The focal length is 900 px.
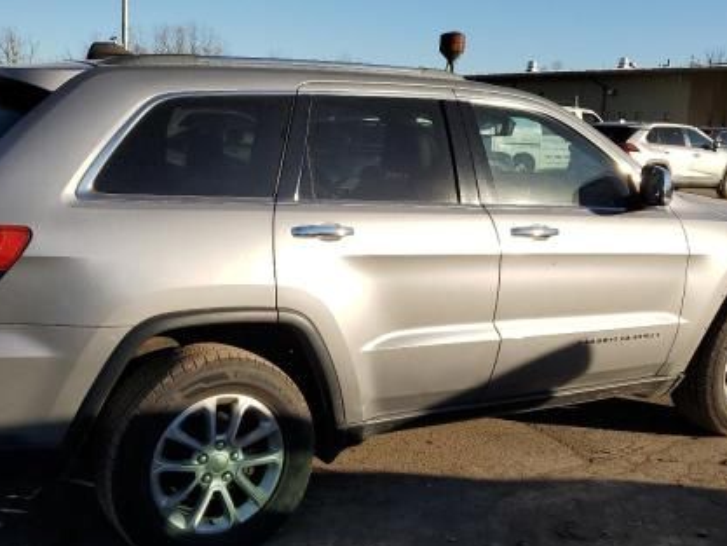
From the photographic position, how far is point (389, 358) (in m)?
3.54

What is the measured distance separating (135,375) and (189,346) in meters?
0.22

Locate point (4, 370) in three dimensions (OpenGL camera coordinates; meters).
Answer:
(-1.15, -0.31, -2.85)

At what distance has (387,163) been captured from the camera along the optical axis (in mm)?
3686

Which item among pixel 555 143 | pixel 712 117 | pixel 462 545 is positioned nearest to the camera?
pixel 462 545

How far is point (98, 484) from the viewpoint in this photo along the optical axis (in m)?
3.10

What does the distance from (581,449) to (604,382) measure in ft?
1.59

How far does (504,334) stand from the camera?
3844 millimetres

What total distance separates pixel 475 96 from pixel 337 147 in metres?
0.75

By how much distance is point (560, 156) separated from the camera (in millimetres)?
4150

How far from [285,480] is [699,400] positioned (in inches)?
94.7

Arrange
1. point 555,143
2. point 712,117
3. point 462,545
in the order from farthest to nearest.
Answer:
1. point 712,117
2. point 555,143
3. point 462,545

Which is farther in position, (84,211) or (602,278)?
(602,278)

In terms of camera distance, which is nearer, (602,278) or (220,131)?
(220,131)

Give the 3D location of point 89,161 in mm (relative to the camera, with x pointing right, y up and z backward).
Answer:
(-930, 379, -3046)

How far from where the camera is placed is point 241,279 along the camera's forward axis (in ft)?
10.3

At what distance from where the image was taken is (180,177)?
10.6 ft

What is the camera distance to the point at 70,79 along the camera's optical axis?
3.16 m

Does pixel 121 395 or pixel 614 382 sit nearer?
pixel 121 395

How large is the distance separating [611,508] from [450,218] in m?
1.44

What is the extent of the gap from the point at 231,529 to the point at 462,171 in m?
1.73

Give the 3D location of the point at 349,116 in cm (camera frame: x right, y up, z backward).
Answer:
(-6, 63, -362)

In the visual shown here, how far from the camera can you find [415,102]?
12.5 ft
